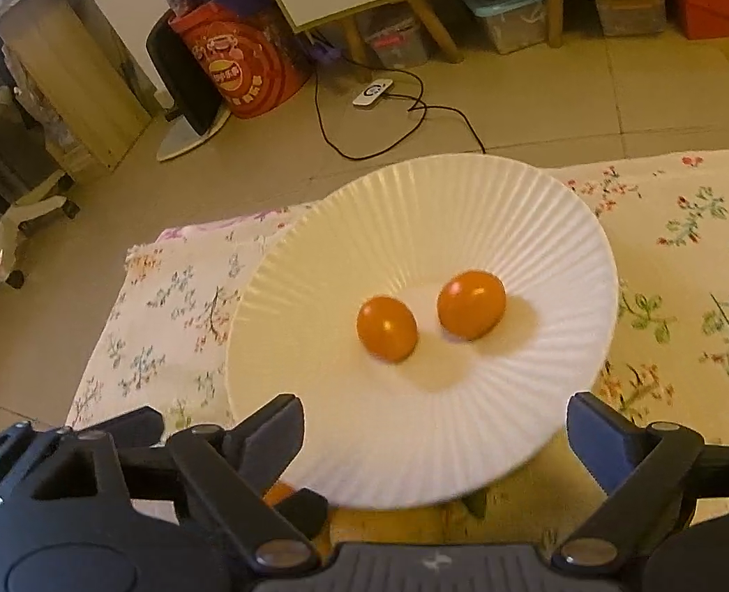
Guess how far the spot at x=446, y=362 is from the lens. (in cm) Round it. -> 27 cm.
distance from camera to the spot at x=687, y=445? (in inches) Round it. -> 3 in.
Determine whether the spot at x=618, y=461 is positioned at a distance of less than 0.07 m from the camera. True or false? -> False.
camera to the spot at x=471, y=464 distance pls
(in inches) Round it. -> 8 in.
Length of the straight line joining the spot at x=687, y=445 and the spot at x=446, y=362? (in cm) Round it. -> 19 cm.
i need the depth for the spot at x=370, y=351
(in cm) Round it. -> 29 cm.
